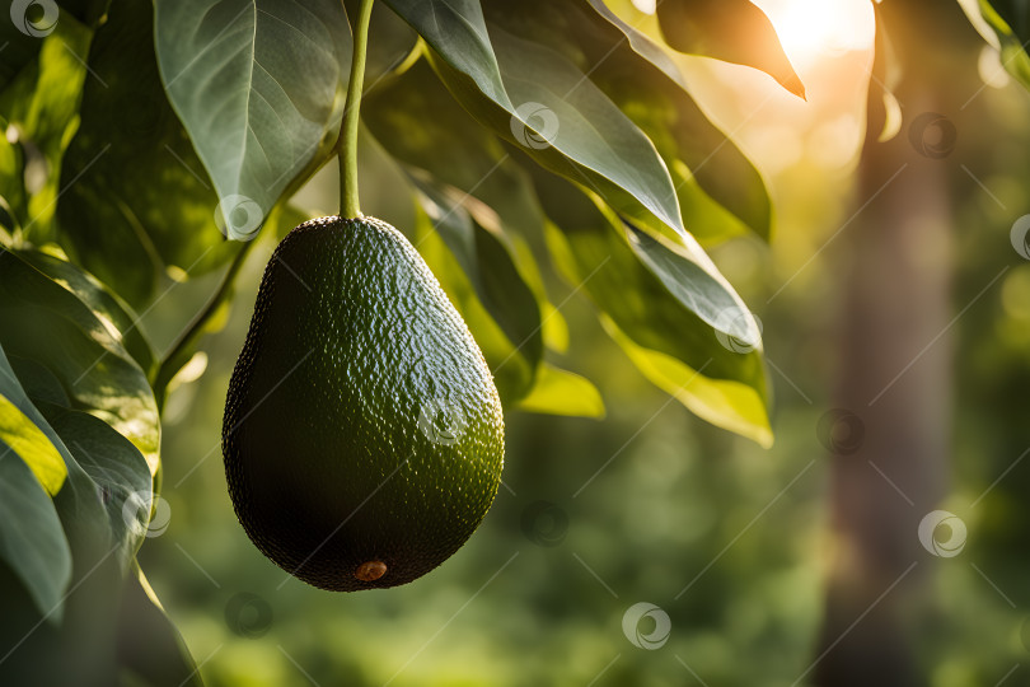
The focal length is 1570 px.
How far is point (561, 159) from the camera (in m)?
0.401
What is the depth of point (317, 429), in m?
0.393
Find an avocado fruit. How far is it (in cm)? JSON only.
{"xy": [360, 412], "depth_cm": 39.5}
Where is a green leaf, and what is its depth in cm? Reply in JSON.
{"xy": [663, 309], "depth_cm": 50.3}
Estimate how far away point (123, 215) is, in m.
0.502
